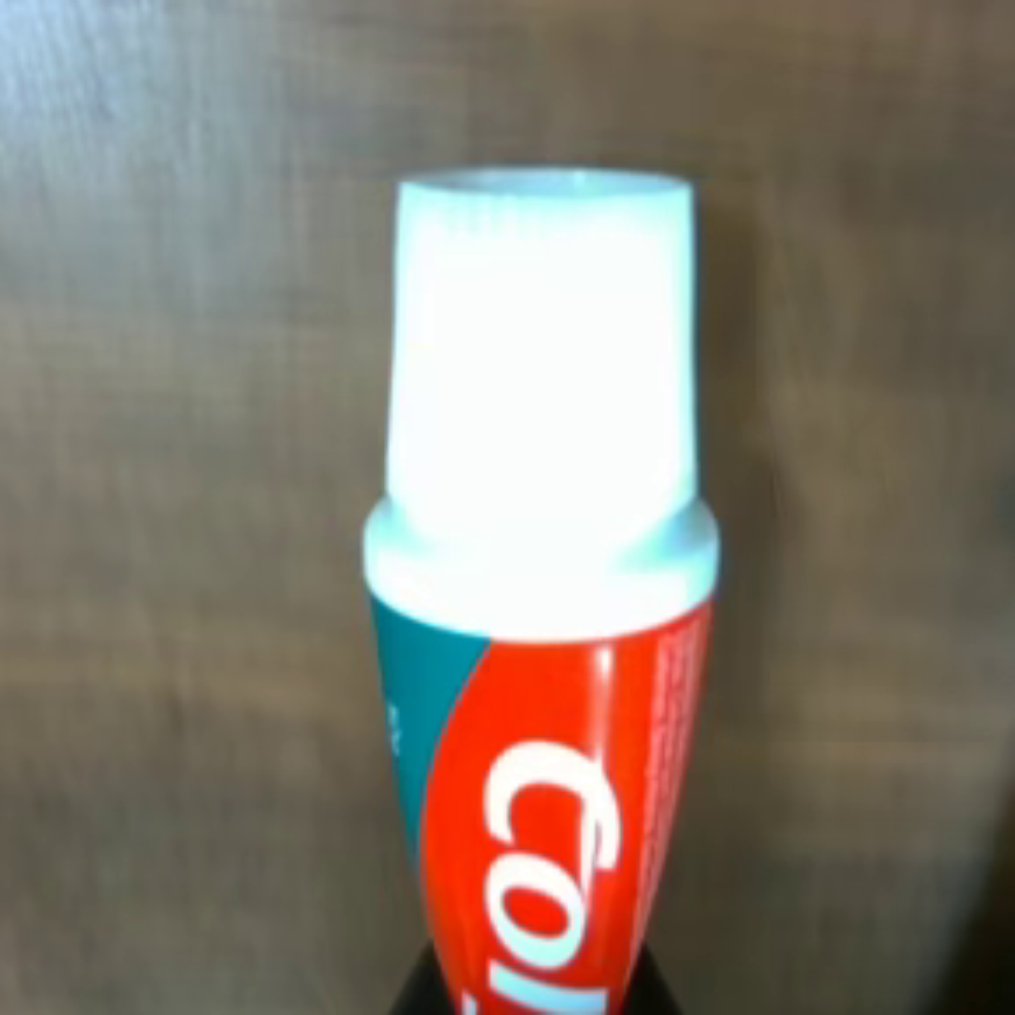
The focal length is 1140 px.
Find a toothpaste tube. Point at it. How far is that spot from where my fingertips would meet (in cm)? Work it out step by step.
Where the fingertips would meet: pixel (538, 992), depth ~ 9.5 cm
Toothpaste tube: pixel (540, 530), depth ~ 6.5 cm
Forward = object depth - fingertip depth = 6.5 - 9.5 = -3.0 cm
Right of the fingertips ~ 0.0 cm
Down from the fingertips ~ -3.7 cm
Total distance = sqrt(forward**2 + right**2 + down**2) = sqrt((-3.0)**2 + 0.0**2 + (-3.7)**2) = 4.8 cm
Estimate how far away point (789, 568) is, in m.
0.088
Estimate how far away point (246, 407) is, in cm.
8.4
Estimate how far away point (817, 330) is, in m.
0.080
